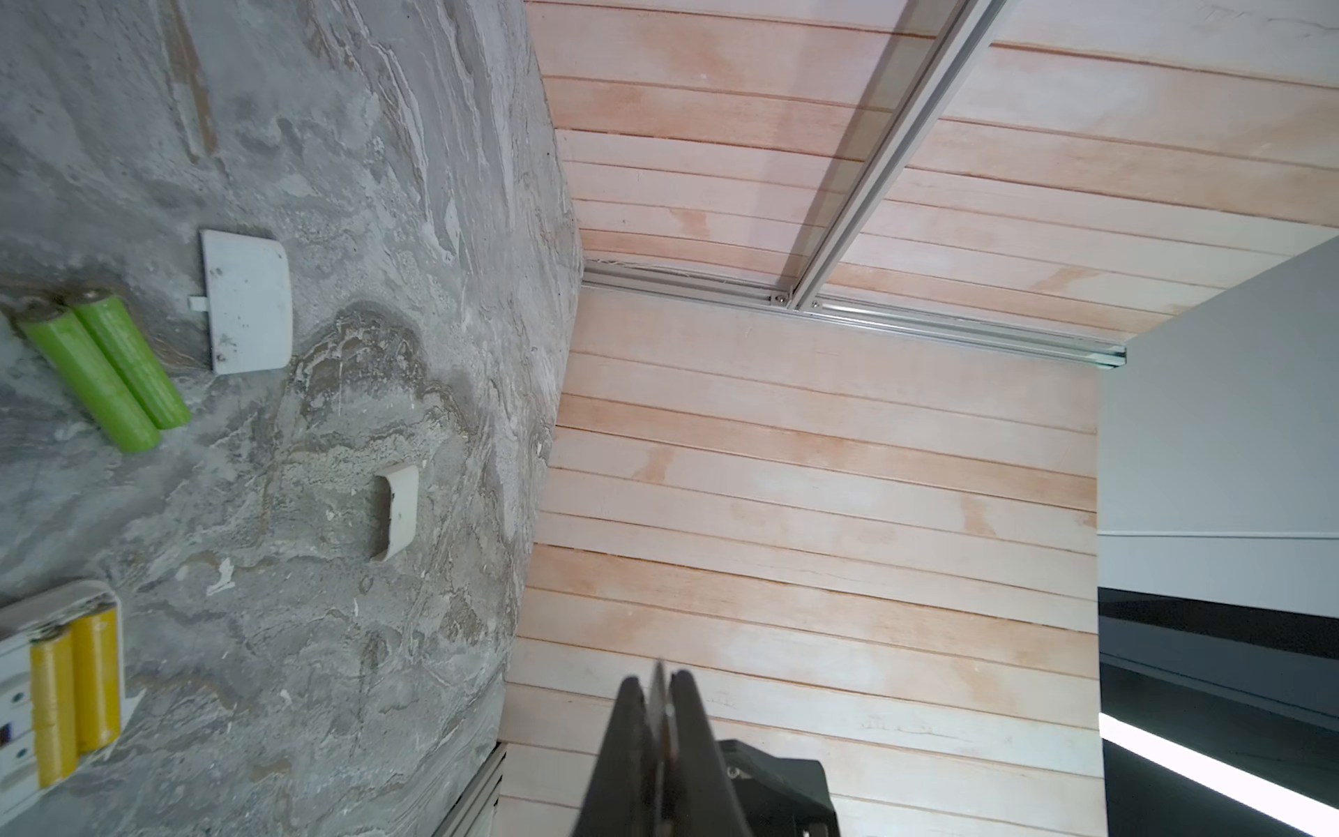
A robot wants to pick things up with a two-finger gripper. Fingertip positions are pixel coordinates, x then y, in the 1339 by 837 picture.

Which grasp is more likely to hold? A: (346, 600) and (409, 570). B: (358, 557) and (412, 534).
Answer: B

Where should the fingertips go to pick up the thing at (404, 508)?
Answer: [[351, 527], [422, 485]]

